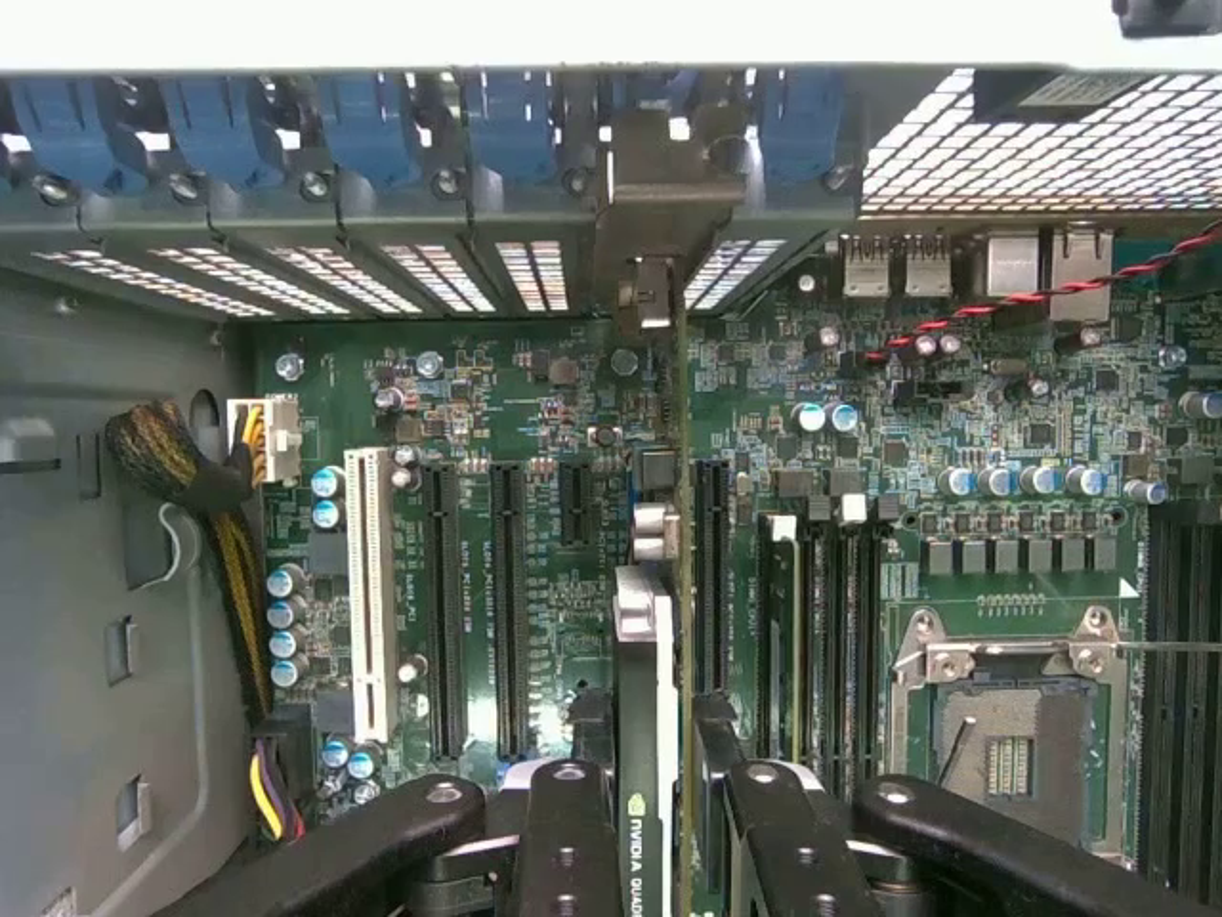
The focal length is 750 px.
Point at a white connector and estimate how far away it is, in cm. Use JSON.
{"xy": [367, 467], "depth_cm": 21.3}
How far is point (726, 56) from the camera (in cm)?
7.6
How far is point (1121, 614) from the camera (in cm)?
23.7
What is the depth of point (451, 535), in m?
0.226
